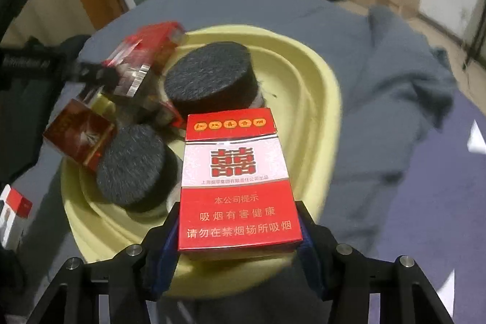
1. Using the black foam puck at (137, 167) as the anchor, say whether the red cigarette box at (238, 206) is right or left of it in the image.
Right.
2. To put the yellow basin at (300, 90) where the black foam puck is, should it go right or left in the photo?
Left.
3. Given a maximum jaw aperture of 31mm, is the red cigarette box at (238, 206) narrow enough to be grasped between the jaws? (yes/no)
No.
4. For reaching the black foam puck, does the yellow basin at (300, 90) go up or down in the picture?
Down.
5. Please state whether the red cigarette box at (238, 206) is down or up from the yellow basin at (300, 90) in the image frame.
Down.
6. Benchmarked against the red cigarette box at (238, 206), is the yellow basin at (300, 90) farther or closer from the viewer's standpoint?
Farther.
